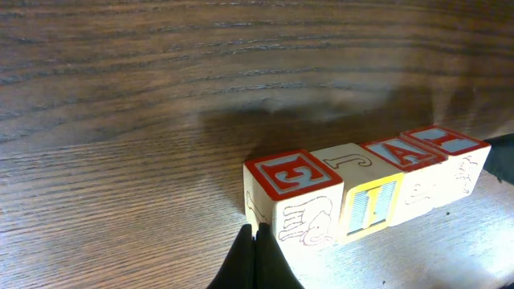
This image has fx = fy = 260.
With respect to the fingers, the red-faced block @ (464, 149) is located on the right.
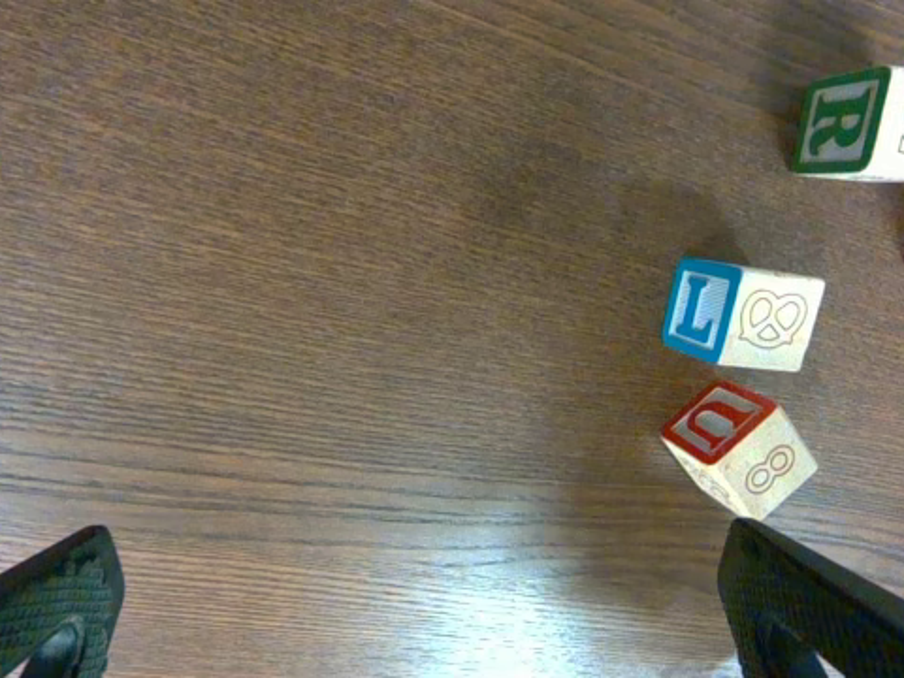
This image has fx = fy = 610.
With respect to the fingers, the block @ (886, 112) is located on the right.
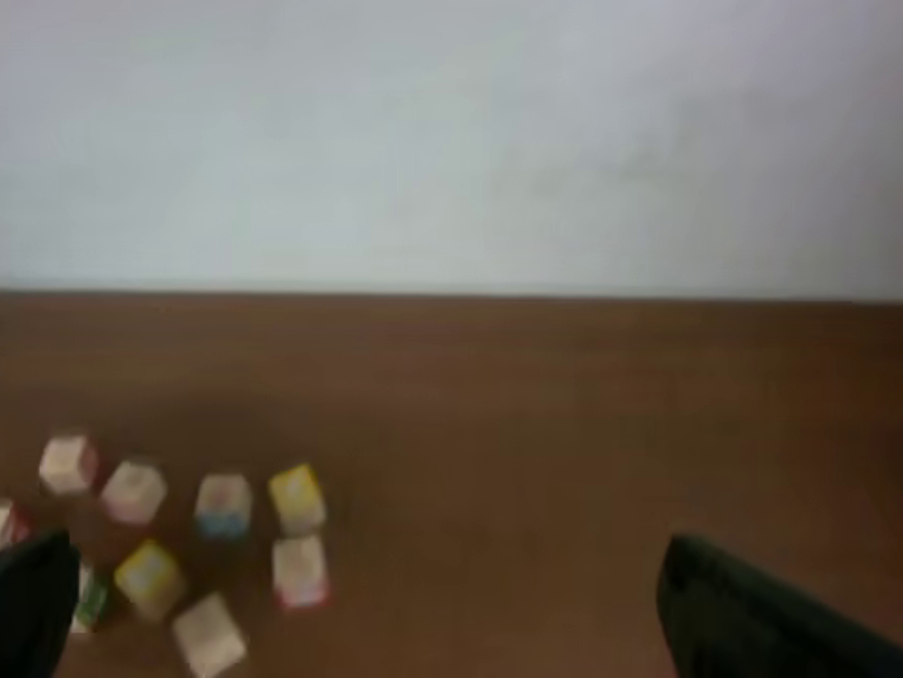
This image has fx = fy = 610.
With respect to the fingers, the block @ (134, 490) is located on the left.
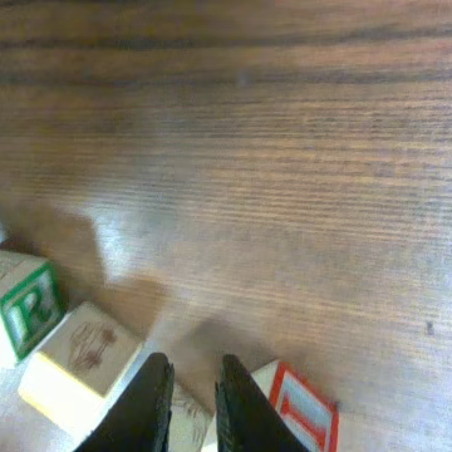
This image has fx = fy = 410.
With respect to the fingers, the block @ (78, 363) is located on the left.
